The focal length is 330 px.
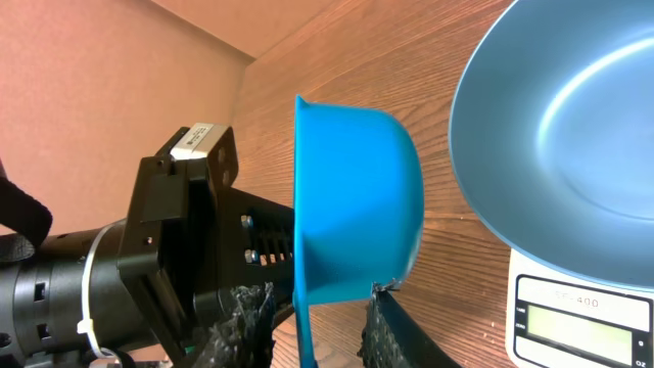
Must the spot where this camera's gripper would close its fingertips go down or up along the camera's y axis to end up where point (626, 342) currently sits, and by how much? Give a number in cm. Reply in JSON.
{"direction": "down", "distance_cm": 5.2}

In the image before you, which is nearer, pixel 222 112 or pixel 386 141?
pixel 386 141

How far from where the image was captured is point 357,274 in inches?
4.39

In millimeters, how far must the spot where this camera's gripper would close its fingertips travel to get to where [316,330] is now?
341

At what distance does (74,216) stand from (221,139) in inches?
26.44

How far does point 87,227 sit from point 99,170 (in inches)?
4.80

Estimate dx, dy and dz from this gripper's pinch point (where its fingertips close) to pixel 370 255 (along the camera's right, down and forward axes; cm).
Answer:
(1.5, -1.1, 1.5)

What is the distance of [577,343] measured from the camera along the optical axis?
19.5 cm

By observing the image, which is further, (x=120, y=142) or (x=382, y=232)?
(x=120, y=142)

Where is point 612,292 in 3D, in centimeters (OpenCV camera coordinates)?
(16.3, 6.2, 18.6)

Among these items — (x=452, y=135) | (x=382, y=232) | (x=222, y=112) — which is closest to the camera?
(x=382, y=232)

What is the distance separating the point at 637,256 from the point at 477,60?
0.428 feet

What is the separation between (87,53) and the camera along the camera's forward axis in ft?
2.18

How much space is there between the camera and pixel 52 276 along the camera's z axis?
125mm

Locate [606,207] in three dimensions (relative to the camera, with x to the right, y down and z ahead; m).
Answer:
(0.159, 0.014, 0.185)

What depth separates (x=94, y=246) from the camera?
0.443ft

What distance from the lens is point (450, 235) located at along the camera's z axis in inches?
11.67

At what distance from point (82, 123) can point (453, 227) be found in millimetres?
730

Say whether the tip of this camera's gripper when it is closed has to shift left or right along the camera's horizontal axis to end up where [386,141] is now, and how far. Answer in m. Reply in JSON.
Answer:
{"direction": "right", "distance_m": 0.022}

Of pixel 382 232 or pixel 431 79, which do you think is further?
pixel 431 79

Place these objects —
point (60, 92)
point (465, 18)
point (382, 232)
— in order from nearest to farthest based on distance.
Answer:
point (382, 232) < point (465, 18) < point (60, 92)

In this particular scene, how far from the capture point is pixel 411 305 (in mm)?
309

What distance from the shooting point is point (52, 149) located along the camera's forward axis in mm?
643

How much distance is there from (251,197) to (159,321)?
0.07m

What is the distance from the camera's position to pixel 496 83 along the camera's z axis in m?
0.21

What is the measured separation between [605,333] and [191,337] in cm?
22.0

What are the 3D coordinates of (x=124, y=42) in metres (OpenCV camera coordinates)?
(-0.425, -0.297, 0.698)
